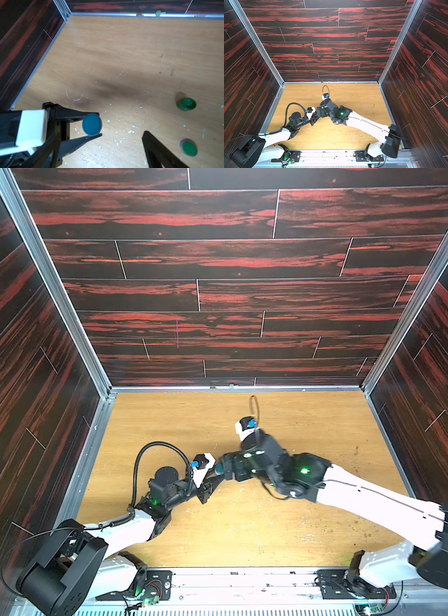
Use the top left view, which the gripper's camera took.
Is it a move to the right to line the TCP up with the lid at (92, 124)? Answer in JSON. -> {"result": false}
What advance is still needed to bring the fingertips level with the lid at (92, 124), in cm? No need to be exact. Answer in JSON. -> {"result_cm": 5}
